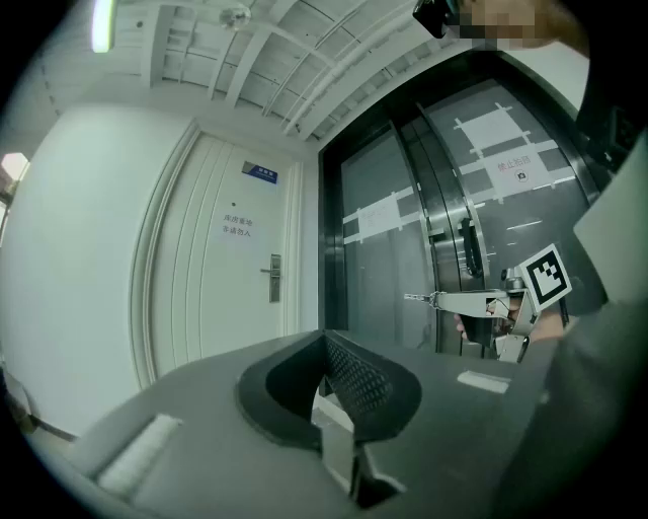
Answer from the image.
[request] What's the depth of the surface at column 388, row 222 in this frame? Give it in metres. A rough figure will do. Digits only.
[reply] 0.98
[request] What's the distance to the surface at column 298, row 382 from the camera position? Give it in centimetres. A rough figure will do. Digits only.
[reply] 7
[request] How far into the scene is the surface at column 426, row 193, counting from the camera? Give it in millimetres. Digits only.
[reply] 767
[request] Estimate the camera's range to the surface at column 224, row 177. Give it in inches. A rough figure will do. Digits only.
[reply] 35
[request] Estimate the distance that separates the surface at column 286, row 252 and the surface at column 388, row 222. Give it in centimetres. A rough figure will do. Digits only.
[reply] 76
